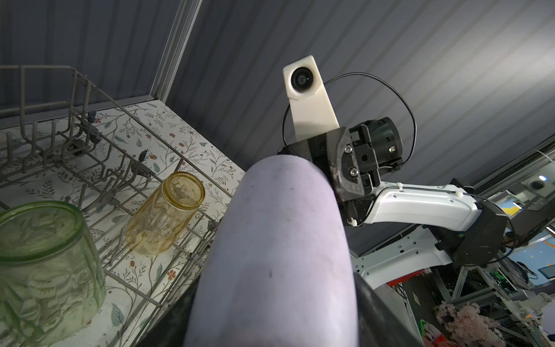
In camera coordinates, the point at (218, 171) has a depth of 63 cm.
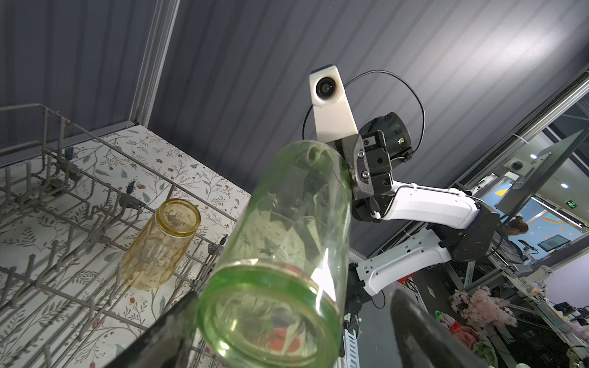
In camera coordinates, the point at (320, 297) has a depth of 8 cm.
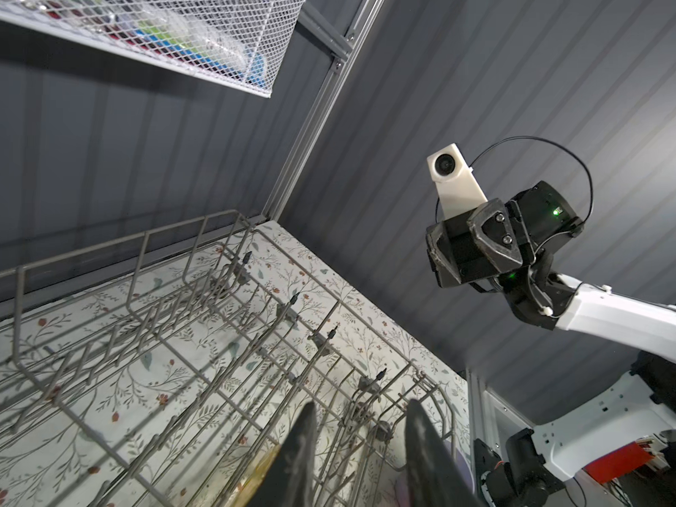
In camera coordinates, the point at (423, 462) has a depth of 7 cm.
